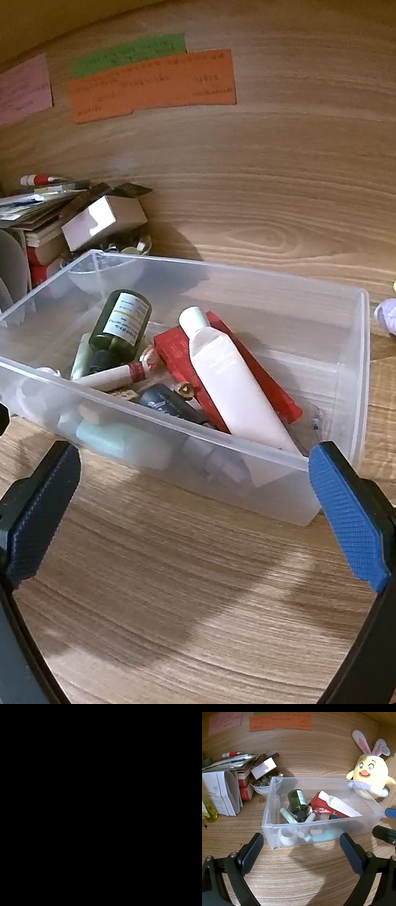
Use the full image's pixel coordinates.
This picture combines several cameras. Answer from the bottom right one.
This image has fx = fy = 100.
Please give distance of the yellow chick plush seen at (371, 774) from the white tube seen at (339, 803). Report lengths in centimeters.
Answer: About 17.9cm
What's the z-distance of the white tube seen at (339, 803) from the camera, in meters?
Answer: About 0.233m
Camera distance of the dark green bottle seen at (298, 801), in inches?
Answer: About 8.8in
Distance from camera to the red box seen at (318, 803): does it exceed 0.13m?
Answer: Yes
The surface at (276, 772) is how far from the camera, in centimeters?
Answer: About 31.0cm
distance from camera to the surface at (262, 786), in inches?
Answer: About 10.2in
